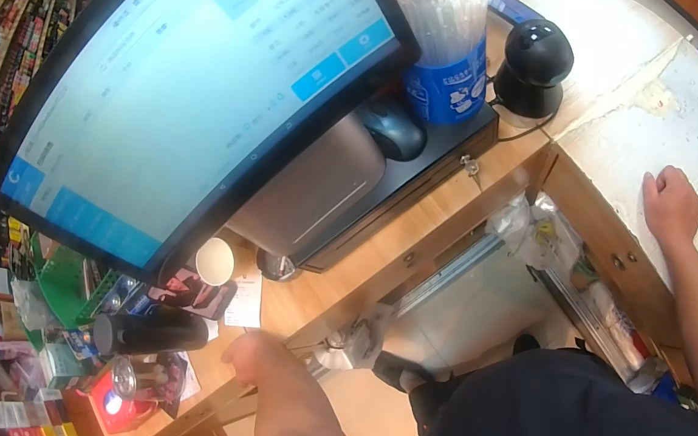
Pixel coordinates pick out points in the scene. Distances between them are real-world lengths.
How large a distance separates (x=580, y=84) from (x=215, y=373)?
82.6 centimetres

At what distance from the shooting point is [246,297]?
2.043ft

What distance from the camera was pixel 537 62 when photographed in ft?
1.335

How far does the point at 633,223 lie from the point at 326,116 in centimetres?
47.0

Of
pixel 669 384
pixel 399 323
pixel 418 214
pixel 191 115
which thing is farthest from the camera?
pixel 399 323

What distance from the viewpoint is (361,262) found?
1.848ft

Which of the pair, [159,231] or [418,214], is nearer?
[159,231]

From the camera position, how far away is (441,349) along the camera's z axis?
51.51 inches

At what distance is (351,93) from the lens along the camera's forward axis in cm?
34.1

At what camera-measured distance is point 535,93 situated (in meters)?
0.462

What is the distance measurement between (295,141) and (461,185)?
0.992ft

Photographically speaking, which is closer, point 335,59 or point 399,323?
point 335,59

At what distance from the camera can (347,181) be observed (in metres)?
0.462

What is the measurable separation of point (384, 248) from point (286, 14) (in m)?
0.378

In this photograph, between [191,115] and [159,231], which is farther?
[159,231]

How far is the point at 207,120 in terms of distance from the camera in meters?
0.286

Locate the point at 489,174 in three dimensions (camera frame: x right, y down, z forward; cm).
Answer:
(21.3, -6.9, 54.0)

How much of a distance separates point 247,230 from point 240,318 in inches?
9.56

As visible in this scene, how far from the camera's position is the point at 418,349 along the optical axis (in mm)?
1322

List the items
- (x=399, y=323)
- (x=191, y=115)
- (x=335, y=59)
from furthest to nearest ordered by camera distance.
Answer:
(x=399, y=323)
(x=335, y=59)
(x=191, y=115)

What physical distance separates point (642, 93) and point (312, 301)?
673 millimetres

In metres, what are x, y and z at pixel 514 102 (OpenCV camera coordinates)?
(0.235, -0.172, 0.487)

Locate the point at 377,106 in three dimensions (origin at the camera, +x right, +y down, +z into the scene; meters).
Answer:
(0.037, -0.156, 0.505)
